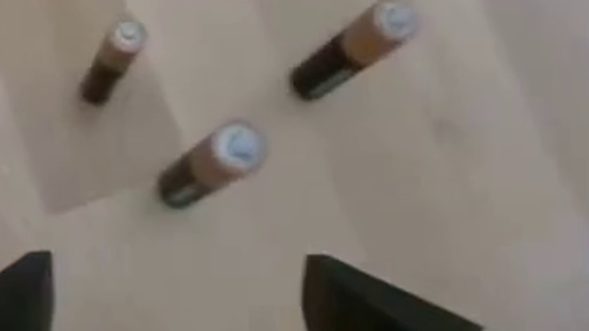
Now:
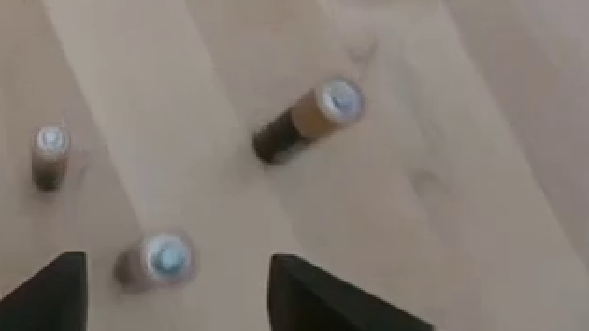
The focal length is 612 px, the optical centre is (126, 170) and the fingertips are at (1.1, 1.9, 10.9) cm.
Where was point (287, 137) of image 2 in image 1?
[329, 68]
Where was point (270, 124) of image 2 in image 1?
[311, 56]
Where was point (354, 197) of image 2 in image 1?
[383, 138]
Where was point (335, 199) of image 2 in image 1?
[366, 139]
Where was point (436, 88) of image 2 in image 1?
[456, 46]
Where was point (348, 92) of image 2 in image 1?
[403, 12]
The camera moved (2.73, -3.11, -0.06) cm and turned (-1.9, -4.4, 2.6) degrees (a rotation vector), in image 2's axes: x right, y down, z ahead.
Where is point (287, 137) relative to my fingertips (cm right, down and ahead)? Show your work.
In image 1: (329, 68)
Lens distortion: small
Without the rotation = (329, 68) rotated by (1.9, 4.4, -2.6) degrees = (379, 33)
Shift in y = 33 - 137 = -104 px
Pixels from centre = 33 - 170 = -137 px
Depth = (focal length * move down - pixels from centre * move ahead) / shift = (612 * (-3.11) - (-137) * (-0.06)) / (-104) = (-1903.32 - 8.22) / (-104) = -1911.54 / (-104) = 18.4 cm
Right of the camera = (x - centre x) * depth / focal length = (287 - 126) * 18.4 / 612 = 4.8 cm
Down from the camera = (y - centre y) * depth / focal length = (137 - 170) * 18.4 / 612 = -1.0 cm
Offset = (right, down, depth) - fingertips = (4.8, -1.0, 18.4) - (1.1, 1.9, 10.9) = (3.7, -2.9, 7.5) cm
Between the fingers? no
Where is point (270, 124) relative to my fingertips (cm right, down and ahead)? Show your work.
In image 1: (311, 56)
Lens distortion: small
Without the rotation = (311, 56) rotated by (1.9, 4.4, -2.6) degrees = (359, 22)
Shift in y = 22 - 124 = -102 px
Pixels from centre = 22 - 170 = -148 px
Depth = (focal length * move down - pixels from centre * move ahead) / shift = (612 * (-3.11) - (-148) * (-0.06)) / (-102) = (-1903.32 - 8.88) / (-102) = -1912.2 / (-102) = 18.7 cm
Right of the camera = (x - centre x) * depth / focal length = (270 - 126) * 18.7 / 612 = 4.4 cm
Down from the camera = (y - centre y) * depth / focal length = (124 - 170) * 18.7 / 612 = -1.4 cm
Offset = (right, down, depth) - fingertips = (4.4, -1.4, 18.7) - (1.1, 1.9, 10.9) = (3.3, -3.3, 7.8) cm
Between the fingers? no
